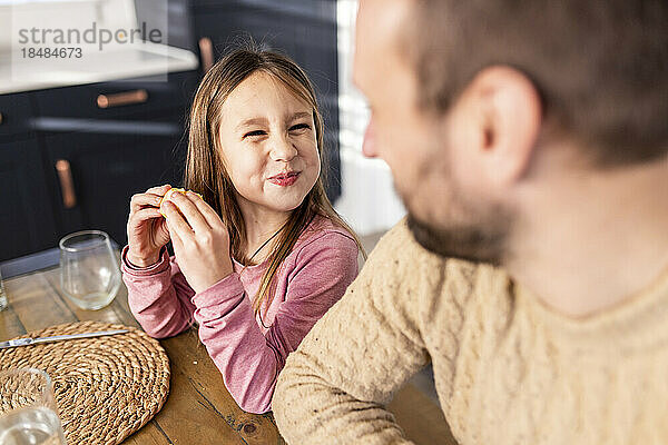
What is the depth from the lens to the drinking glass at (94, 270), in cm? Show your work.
Edge pixels: (90, 230), (90, 310)
Actual size across the view ≈ 14.3 cm
Size in pixels = 310 - 230 = 80 px
Focal length ≈ 670 px
Distance = focal length * actual size / size in pixels = 670 * 14.3 / 80 = 119.8 cm
